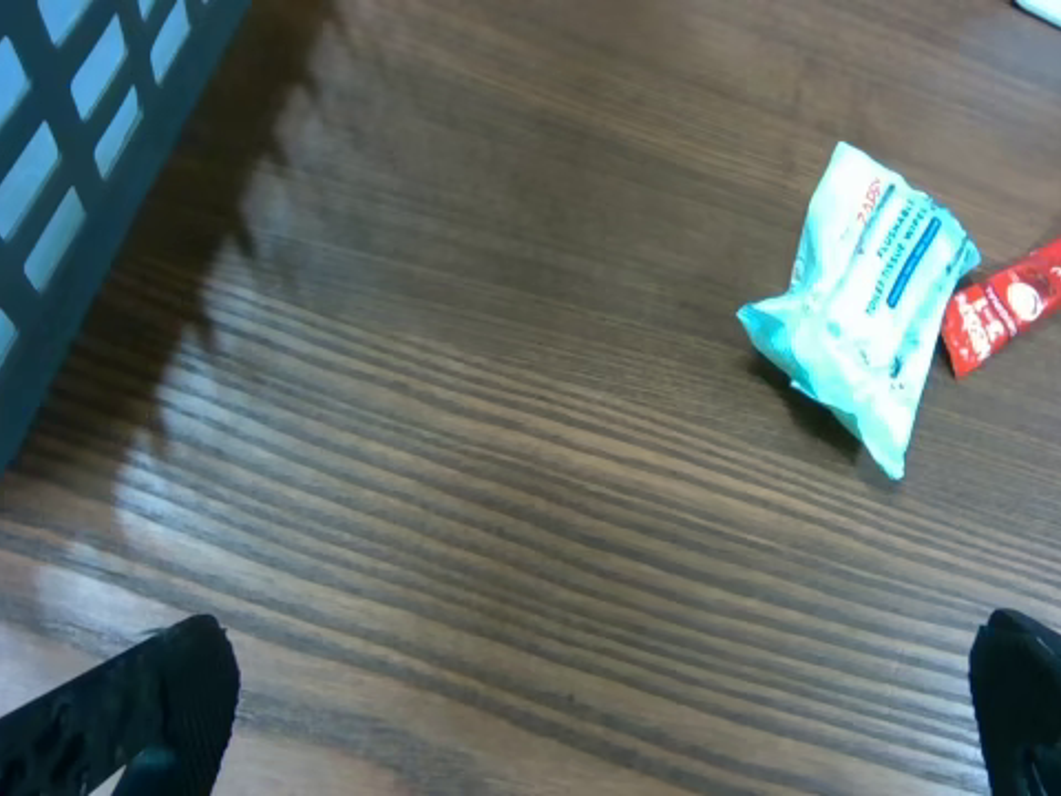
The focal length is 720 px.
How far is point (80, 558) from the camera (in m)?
0.20
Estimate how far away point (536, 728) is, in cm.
21.0
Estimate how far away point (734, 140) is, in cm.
32.8
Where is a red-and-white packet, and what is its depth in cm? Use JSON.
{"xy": [995, 308], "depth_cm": 30.9}
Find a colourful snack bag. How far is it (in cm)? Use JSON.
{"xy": [849, 330], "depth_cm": 25.8}
